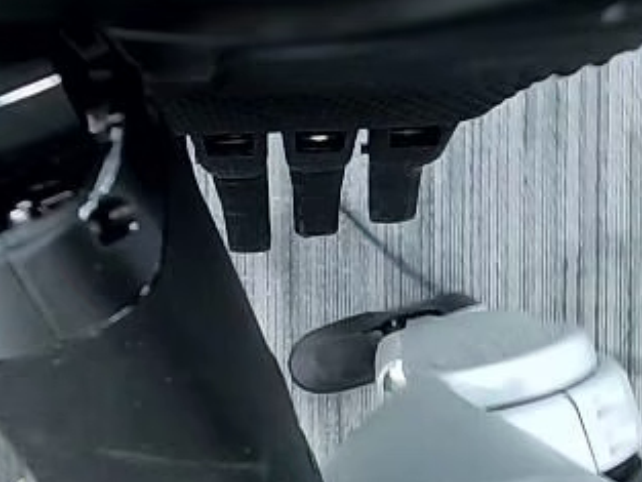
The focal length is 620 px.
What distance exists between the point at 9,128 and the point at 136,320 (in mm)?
21

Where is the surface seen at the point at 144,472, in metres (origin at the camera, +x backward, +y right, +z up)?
(-0.067, -0.020, -0.027)

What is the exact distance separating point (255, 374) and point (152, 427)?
15 mm

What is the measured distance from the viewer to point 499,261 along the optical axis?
21.30 inches

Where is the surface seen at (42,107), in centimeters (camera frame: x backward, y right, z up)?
(-5.0, -2.3, 1.1)

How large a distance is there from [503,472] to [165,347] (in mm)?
130

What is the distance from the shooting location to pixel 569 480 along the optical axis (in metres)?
0.155

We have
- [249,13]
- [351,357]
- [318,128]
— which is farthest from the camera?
[351,357]

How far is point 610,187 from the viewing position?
1.777 ft

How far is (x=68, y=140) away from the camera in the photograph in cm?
5.3

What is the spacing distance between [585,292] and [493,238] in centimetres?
8.7

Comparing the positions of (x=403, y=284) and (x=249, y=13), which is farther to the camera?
(x=403, y=284)

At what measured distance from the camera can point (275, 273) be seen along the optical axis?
551 millimetres

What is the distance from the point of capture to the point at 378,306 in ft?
1.787

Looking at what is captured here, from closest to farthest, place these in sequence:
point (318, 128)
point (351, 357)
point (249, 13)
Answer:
point (249, 13) < point (318, 128) < point (351, 357)

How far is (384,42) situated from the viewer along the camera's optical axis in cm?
5.3

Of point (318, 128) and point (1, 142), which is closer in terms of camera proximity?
point (1, 142)

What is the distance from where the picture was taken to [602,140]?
1.785ft

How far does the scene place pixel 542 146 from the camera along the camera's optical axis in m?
0.545

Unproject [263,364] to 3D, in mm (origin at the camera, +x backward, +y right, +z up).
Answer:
(-78, -7, -16)

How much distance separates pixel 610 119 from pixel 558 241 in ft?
0.346

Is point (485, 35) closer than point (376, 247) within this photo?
Yes
